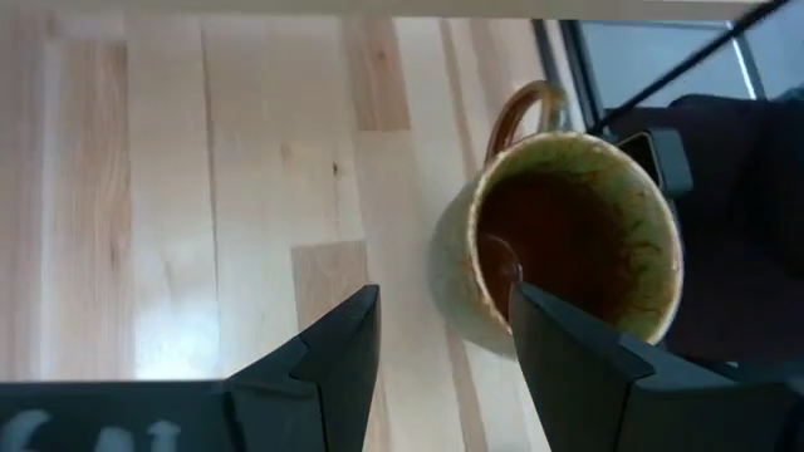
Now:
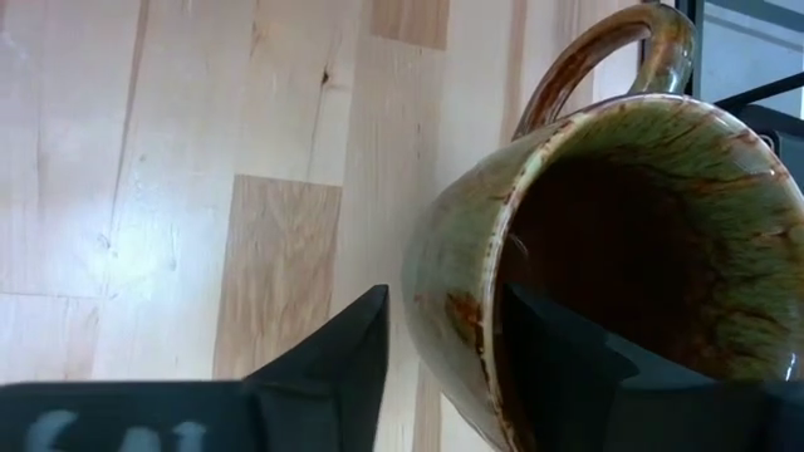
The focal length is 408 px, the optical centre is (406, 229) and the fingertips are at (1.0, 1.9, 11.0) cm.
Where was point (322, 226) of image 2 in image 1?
[357, 269]
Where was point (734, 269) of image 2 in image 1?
[626, 221]
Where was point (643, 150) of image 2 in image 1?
[553, 162]
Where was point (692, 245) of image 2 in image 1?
[602, 213]
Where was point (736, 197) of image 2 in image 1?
[611, 178]
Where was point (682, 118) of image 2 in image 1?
[562, 142]
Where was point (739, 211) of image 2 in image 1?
[616, 186]
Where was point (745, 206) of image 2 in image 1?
[617, 182]
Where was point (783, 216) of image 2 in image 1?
[637, 183]
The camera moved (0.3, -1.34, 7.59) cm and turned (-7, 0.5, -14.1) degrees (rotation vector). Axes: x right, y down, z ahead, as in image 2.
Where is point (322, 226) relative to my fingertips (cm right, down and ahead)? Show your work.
In image 1: (357, 269)
Lens distortion: small
With the camera's turn undone = (357, 269) rotated by (7, -0.5, 14.1) degrees = (351, 206)
Disparity in x = 351 - 322 = 29 px
Pixels from centre = 351 - 406 = -55 px
Depth = (focal length * move right - pixels from centre * move ahead) / disparity = (408 * 0.3 - (-55) * 7.59) / 29 = (122.4 - (-417.45)) / 29 = 539.85 / 29 = 18.6 cm
Right of the camera = (x - centre x) * depth / focal length = (322 - 406) * 18.6 / 408 = -3.8 cm
Down from the camera = (y - centre y) * depth / focal length = (226 - 229) * 18.6 / 408 = -0.1 cm
From the fingertips = (right, down, depth) - fingertips = (-3.8, -0.1, 18.6) - (1.0, 1.9, 11.0) = (-4.8, -2.0, 7.6) cm
Between the fingers? no
